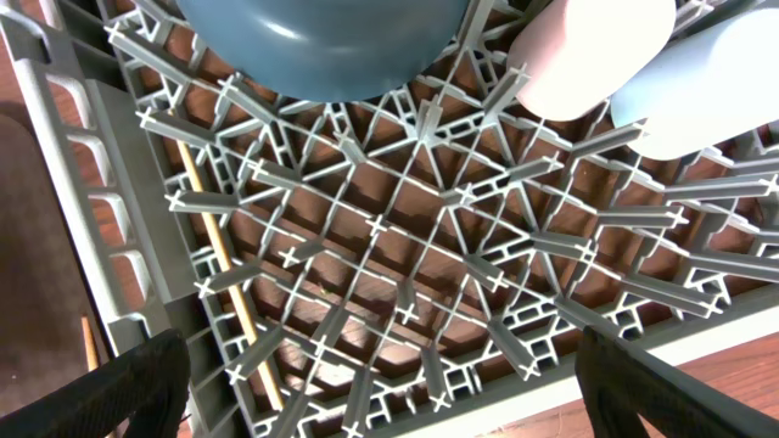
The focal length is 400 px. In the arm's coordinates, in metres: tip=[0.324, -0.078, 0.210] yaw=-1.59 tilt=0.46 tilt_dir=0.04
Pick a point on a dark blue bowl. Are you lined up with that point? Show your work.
Dark blue bowl: at (331, 50)
Spot straight below the gripper: (395, 270)
Offset right in the image ≈ -0.036 m
Offset up in the image ≈ 0.133 m
Image right, in the arm's axes = (cos(yaw), sin(yaw)) = (cos(-1.59), sin(-1.59)) = (-0.019, -1.000)
Image up, in the arm's axes = (-sin(yaw), cos(yaw)) = (1.000, -0.019)
Move = offset right × image right + offset up × image up = -0.036 × (-0.019, -1.000) + 0.133 × (1.000, -0.019) = (0.134, 0.033) m
Goal = tip + move = (0.324, -0.078) + (0.134, 0.033) = (0.458, -0.045) m
Length of the move = √(0.134² + 0.033²) = 0.138 m
Lined up (within 0.02 m)? 0.138 ≥ 0.02, so no
